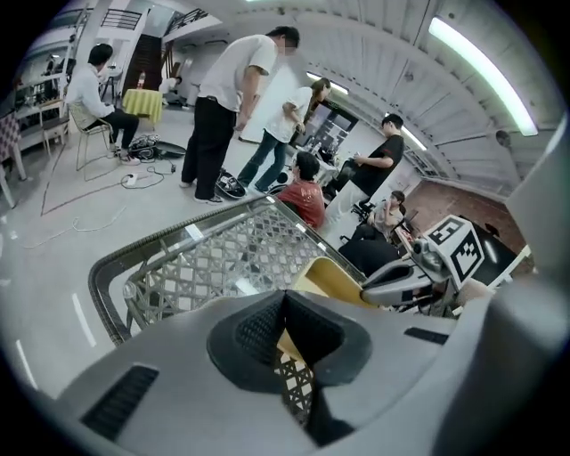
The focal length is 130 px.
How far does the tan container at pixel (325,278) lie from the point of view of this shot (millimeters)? Approximately 201 mm.
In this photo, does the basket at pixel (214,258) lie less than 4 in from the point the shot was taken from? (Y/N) N.
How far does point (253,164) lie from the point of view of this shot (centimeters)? Somewhere near 147.5 cm.
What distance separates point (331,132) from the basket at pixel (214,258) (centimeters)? They're about 551.5 cm apart.
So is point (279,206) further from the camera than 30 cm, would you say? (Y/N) Y.
